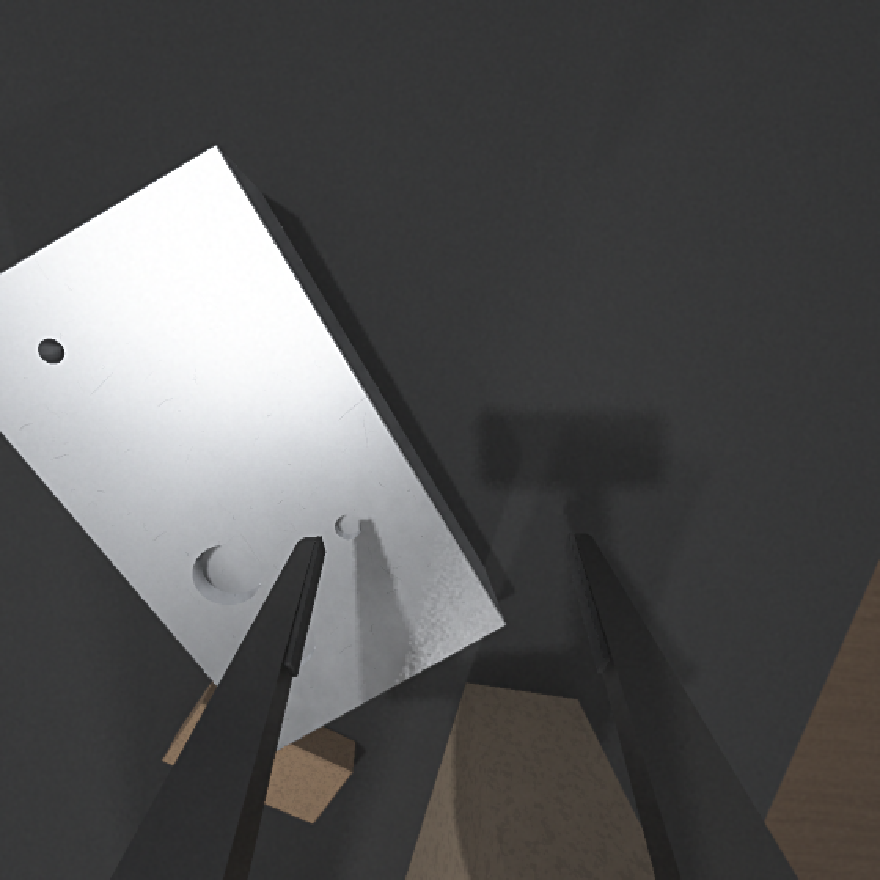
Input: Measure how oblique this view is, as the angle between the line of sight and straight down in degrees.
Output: 14
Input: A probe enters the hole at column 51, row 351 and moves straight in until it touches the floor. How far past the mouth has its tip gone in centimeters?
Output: 0.9
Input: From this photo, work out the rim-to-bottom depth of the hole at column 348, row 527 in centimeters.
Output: 0.4
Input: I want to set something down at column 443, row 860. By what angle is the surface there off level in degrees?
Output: 90
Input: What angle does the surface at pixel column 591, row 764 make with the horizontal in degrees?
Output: 90
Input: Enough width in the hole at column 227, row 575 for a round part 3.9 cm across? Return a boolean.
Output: false
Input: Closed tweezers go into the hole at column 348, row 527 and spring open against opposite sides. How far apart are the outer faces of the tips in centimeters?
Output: 0.9
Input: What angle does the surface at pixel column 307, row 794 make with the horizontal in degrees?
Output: 0
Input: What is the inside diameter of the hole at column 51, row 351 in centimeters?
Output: 0.7
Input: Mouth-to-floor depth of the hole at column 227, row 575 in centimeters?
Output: 0.7
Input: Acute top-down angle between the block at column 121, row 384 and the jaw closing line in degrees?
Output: 62
